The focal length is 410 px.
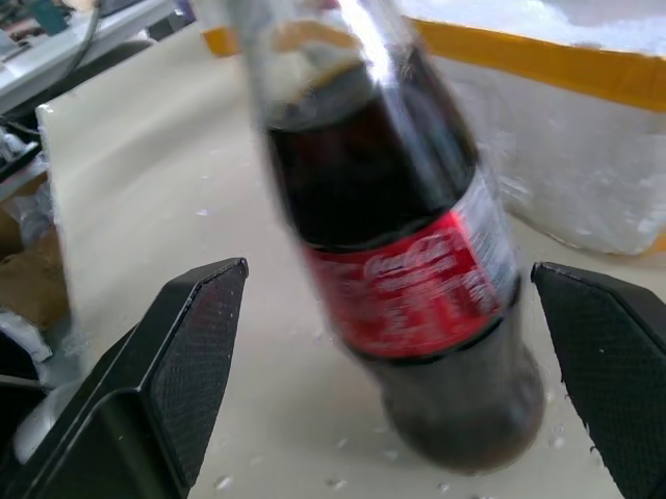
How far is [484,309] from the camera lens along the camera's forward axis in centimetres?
9.8

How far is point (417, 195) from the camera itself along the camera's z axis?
8.5 cm

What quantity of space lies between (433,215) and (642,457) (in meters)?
0.054

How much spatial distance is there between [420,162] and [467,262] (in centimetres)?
2.6

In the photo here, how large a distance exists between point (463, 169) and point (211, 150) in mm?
297

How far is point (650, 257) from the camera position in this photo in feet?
0.538

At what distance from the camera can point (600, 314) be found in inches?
2.97

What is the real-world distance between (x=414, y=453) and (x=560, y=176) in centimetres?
12.5

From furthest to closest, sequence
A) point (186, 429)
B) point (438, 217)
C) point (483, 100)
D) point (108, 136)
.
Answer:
1. point (108, 136)
2. point (483, 100)
3. point (438, 217)
4. point (186, 429)

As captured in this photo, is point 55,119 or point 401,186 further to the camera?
point 55,119

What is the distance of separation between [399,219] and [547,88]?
0.098m

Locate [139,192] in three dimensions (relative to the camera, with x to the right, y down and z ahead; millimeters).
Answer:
(-161, -47, 347)

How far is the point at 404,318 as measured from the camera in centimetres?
9.6

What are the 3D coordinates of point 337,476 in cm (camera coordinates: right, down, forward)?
(0.3, 8.7, 15.5)

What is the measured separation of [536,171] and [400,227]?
0.123m

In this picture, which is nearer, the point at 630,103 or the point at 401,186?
the point at 401,186

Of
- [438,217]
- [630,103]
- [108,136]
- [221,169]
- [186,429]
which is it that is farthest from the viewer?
[108,136]

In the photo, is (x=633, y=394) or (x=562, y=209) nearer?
(x=633, y=394)

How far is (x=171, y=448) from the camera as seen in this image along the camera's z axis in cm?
6.2

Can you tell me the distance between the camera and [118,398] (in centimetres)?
5.5

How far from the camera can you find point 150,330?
0.066 metres

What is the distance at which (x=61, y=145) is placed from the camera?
491 mm

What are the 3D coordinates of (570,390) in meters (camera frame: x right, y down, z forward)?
(0.051, 0.030, 0.087)
